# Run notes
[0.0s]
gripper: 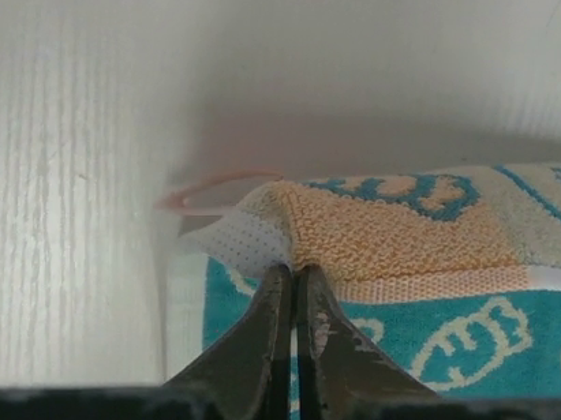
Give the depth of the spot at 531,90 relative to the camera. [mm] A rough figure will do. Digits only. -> 233
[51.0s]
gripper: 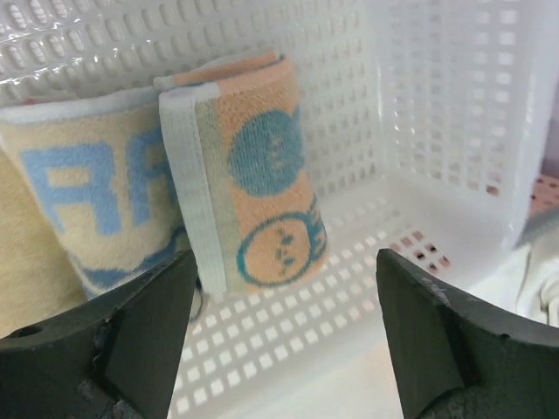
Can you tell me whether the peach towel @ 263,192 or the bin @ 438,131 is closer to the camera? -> peach towel
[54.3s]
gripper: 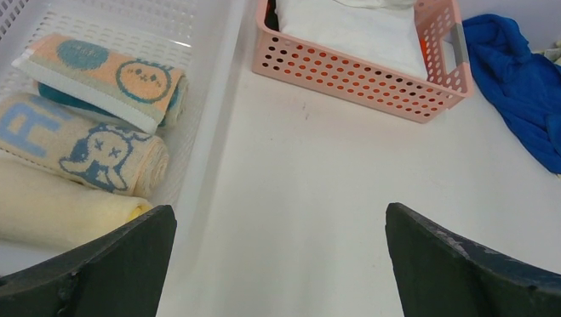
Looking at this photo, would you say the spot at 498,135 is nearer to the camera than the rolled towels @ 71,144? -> No.
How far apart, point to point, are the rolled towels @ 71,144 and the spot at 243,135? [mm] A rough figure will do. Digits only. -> 186
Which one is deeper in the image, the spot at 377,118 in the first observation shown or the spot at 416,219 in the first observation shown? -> spot at 377,118 in the first observation shown
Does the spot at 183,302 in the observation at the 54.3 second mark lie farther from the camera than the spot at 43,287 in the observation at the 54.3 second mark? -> Yes.
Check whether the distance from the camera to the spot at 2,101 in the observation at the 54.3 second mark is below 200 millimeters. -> No.
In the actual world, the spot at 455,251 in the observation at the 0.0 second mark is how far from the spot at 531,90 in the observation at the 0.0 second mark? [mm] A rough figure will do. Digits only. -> 105
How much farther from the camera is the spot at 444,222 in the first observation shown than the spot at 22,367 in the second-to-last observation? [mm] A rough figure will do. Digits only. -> 116
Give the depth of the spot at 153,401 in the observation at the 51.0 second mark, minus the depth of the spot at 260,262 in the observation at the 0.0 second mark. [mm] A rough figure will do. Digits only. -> -58
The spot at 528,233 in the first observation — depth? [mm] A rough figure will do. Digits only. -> 177
